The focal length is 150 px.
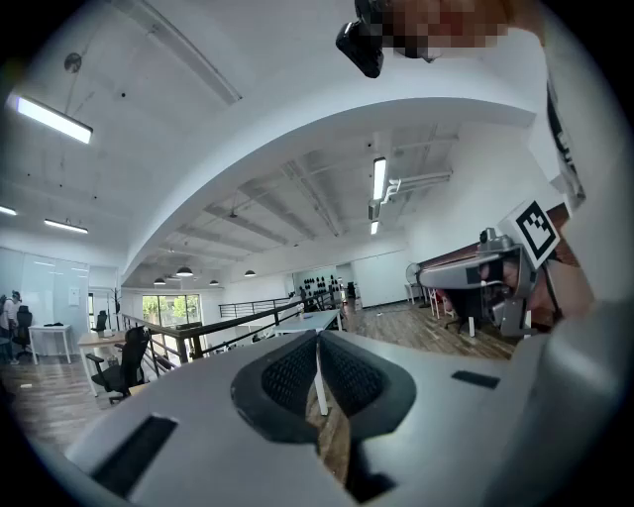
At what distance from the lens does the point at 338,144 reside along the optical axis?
225.6 cm

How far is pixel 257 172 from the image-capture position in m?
1.058

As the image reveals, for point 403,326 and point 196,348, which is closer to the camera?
point 196,348

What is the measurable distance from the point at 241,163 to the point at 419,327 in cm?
401.4

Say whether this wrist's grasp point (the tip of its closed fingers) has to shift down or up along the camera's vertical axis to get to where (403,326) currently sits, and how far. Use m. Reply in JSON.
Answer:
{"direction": "down", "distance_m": 1.635}

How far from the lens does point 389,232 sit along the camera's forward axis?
5655 millimetres

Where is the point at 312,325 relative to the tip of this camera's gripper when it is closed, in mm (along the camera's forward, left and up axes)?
(1988, 57, -988)

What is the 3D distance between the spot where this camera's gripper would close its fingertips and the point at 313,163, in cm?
318.0

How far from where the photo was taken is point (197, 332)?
1119mm

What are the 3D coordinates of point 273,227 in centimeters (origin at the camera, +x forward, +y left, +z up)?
(560.6, 162.1, 108.7)

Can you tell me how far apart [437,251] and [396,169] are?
2.482 metres

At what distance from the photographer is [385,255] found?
5591 millimetres

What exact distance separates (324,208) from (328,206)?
14.0 cm

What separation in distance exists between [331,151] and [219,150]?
2.033 meters

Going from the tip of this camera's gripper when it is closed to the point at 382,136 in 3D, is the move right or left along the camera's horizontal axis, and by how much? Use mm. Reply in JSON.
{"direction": "right", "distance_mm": 1040}

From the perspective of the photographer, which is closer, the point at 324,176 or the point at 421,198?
the point at 324,176

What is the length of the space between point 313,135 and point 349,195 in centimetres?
330.4

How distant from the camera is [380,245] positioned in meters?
5.694

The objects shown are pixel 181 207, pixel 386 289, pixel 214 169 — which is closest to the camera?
pixel 214 169

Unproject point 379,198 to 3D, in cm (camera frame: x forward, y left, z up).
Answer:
(303.4, -141.2, 125.6)

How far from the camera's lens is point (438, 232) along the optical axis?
3330 mm

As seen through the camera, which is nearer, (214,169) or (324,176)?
(214,169)

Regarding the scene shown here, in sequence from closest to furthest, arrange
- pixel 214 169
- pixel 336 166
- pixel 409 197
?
pixel 214 169
pixel 336 166
pixel 409 197

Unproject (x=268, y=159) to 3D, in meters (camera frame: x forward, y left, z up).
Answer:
(0.961, 0.343, 0.701)

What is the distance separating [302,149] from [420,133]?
243.1cm

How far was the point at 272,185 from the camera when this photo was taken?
10.735 feet

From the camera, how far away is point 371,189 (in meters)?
3.650
